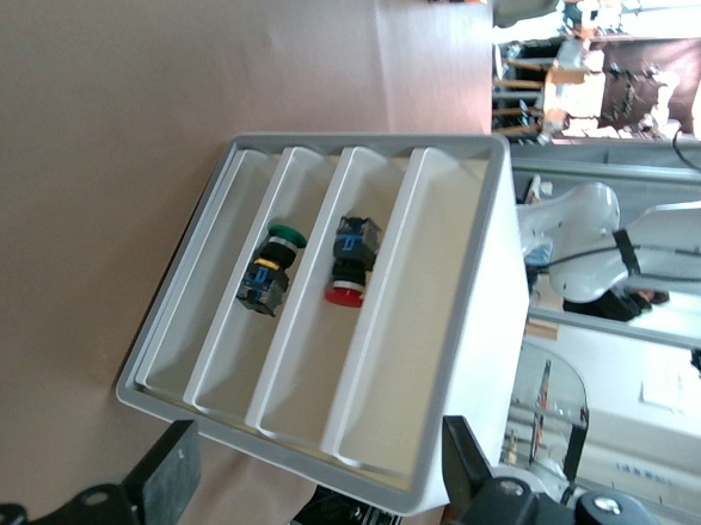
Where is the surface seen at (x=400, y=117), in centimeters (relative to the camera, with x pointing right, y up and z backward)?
(9.6, 27.8, -88.2)

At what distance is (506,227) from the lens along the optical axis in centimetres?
41.0

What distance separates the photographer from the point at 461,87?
118.8 centimetres

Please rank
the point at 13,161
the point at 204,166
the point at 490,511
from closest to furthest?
the point at 490,511, the point at 13,161, the point at 204,166

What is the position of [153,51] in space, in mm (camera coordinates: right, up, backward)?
(-172, 184, -400)

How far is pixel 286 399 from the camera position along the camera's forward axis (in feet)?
1.210

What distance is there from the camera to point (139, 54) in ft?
1.271

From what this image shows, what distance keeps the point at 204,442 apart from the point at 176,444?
0.447 metres

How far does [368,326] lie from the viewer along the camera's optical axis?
1.122 ft

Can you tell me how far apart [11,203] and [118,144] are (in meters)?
0.096

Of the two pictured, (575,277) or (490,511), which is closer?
(490,511)

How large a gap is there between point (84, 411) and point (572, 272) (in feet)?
2.790

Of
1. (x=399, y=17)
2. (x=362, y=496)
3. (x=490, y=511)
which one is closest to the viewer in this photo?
(x=490, y=511)

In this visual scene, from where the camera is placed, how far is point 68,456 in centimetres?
39.0

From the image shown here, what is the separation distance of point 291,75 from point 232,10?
0.384ft

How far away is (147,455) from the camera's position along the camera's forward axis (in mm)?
128

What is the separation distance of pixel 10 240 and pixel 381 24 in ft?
2.104

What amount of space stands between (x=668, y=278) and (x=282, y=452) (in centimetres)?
78.7

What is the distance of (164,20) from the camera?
1.326 feet

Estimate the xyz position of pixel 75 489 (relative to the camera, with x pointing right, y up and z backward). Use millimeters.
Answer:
(-239, -198, -400)

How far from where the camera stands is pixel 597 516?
96 millimetres

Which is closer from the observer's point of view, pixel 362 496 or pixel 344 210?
pixel 362 496

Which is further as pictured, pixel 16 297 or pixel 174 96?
pixel 174 96
